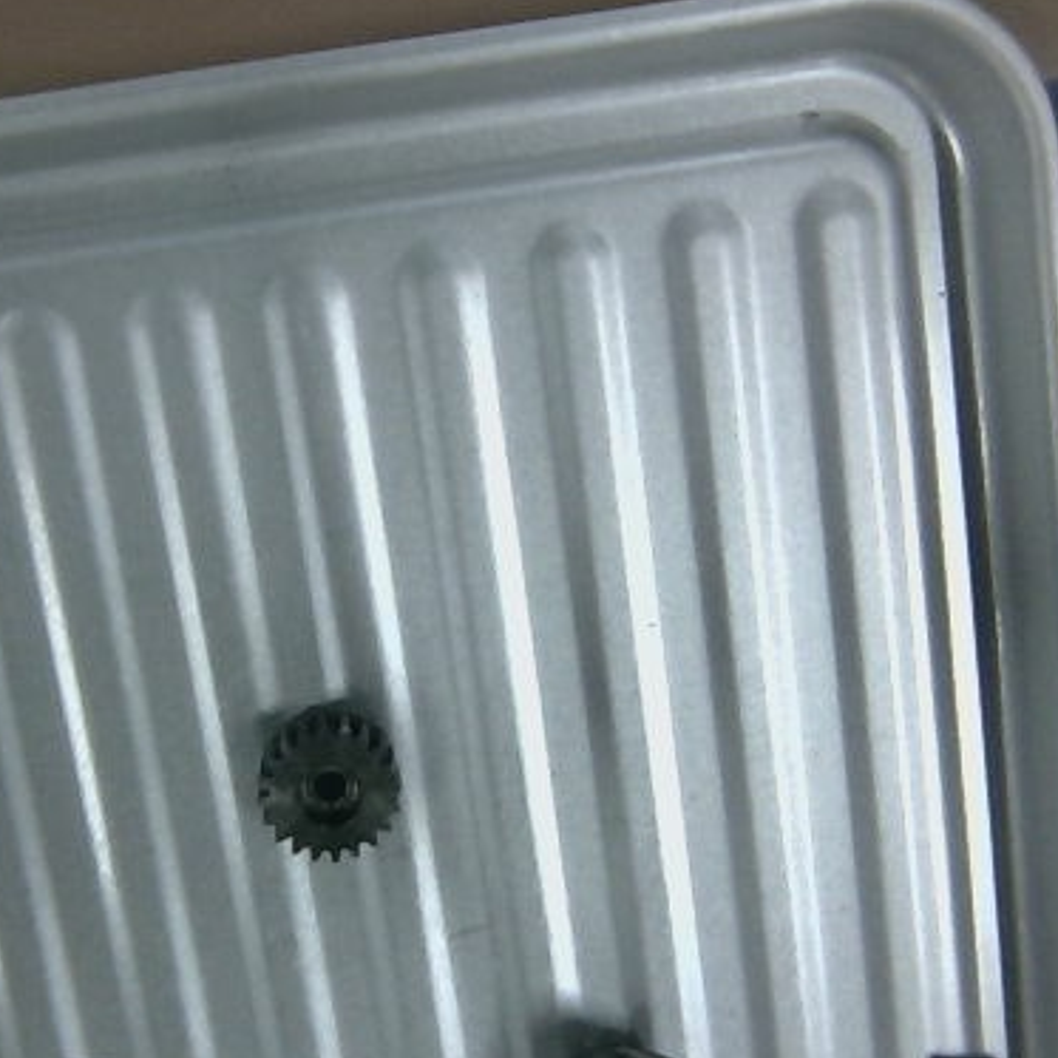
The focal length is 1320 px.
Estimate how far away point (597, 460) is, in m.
0.20
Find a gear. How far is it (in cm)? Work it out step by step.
Pixel: (327, 764)
Endpoints: (329, 704), (329, 855)
Size in the image = 855 - 704 = 151 px
Real size ~ 2.2 cm
Distance from the camera = focal length * real size / size in the image = 1320 * 2.2 / 151 = 19.2 cm
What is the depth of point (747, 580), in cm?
20.4
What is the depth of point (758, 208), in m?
0.20
